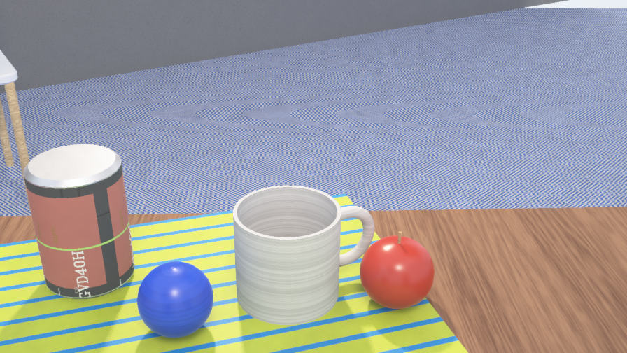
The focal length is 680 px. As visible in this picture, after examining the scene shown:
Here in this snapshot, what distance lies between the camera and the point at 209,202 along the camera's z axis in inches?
88.73

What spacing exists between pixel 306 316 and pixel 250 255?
0.07m

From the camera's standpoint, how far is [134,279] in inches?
22.99

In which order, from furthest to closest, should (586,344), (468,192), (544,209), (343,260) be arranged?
(468,192), (544,209), (343,260), (586,344)

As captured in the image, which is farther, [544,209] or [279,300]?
[544,209]

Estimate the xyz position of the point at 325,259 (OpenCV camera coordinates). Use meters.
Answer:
(0.009, 0.064, 0.519)

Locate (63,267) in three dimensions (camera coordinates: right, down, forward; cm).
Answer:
(-19.9, 7.3, 54.0)

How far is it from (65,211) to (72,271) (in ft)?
0.18

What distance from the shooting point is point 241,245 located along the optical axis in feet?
1.70

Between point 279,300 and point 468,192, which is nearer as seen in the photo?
point 279,300

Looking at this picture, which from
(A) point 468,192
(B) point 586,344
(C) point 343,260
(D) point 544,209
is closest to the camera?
(B) point 586,344

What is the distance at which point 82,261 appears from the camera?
1.763 feet

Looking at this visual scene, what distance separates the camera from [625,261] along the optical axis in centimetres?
61.8

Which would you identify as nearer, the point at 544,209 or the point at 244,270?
the point at 244,270

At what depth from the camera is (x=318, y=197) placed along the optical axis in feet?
1.85

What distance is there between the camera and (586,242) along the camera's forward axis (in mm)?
646

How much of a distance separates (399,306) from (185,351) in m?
0.17

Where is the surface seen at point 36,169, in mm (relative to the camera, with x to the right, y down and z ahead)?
(-214, -6, 524)

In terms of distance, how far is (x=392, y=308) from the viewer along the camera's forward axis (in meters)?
0.54

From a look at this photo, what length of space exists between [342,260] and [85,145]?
236 mm

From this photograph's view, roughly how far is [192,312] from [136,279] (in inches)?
4.43

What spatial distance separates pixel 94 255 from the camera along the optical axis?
539mm

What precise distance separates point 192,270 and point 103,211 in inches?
3.49
